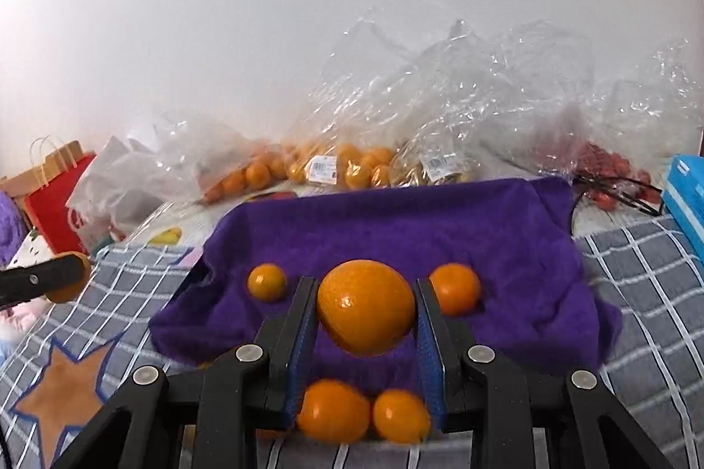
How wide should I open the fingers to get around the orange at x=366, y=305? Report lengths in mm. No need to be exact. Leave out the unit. 30
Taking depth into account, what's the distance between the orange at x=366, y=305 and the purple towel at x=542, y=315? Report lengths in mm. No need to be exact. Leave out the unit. 182
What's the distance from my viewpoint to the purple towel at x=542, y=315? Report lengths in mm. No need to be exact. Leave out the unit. 219
